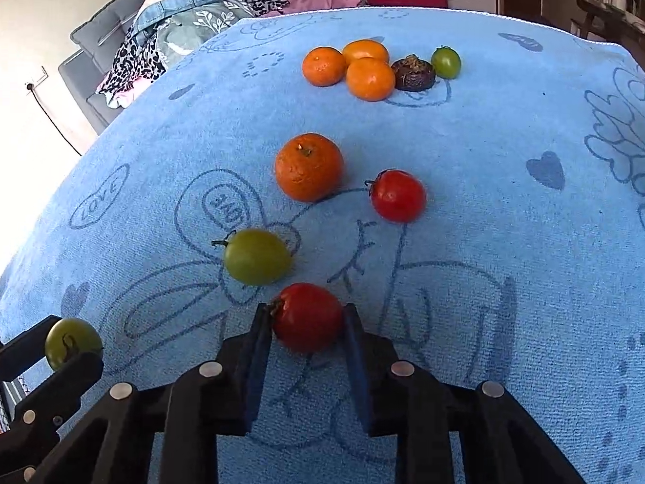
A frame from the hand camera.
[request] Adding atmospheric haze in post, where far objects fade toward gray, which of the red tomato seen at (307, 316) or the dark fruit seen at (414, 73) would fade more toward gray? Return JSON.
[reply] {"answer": "the dark fruit"}
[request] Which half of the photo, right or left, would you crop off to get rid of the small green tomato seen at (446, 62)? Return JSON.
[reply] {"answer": "right"}
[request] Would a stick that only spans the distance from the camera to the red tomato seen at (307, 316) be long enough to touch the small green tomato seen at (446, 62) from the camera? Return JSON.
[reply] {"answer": "no"}
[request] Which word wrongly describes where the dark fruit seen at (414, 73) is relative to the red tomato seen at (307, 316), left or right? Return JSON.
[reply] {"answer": "left"}
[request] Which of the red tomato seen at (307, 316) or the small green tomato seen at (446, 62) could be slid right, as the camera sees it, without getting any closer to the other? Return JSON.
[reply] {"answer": "the small green tomato"}
